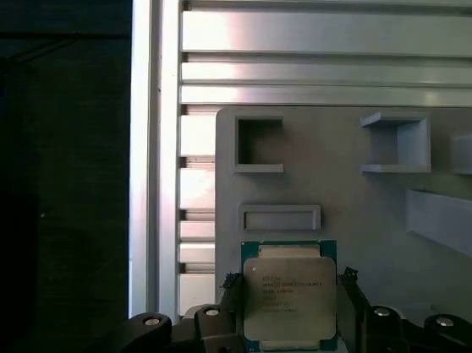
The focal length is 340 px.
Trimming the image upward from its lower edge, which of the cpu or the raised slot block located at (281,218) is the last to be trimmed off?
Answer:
the raised slot block
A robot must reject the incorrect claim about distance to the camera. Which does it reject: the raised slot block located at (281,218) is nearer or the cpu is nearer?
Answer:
the raised slot block is nearer
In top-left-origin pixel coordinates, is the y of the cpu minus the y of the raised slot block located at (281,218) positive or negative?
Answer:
positive
